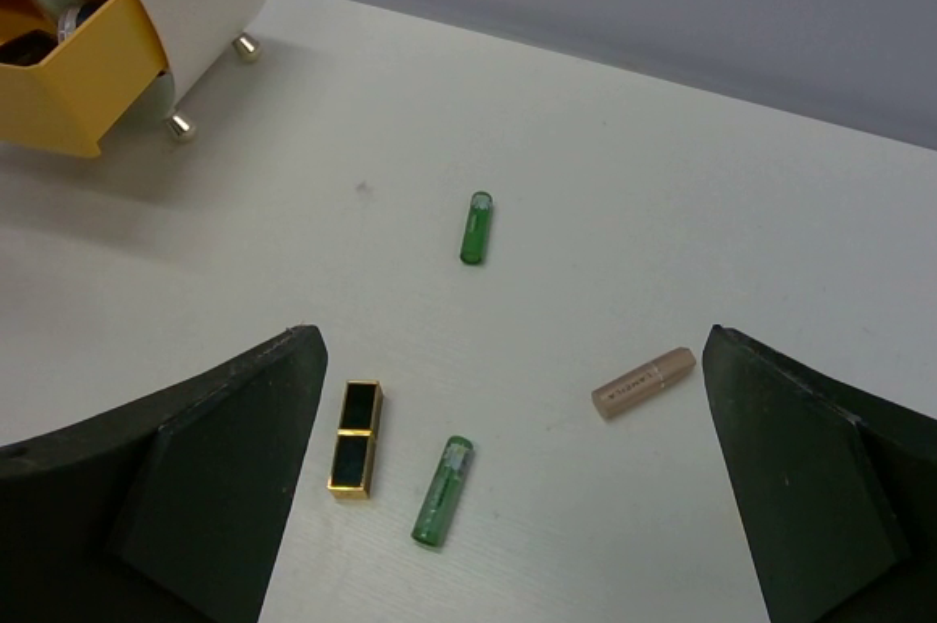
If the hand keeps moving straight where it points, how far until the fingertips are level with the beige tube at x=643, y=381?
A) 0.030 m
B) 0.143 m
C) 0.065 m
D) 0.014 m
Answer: B
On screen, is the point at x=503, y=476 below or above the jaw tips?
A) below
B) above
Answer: A
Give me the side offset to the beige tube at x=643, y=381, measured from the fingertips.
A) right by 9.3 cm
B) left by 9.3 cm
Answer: A
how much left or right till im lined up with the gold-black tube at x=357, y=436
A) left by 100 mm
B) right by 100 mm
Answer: A
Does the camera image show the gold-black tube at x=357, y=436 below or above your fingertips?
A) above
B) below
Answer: B
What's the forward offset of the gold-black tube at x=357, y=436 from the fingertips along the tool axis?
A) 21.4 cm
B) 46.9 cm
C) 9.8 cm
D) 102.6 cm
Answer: C
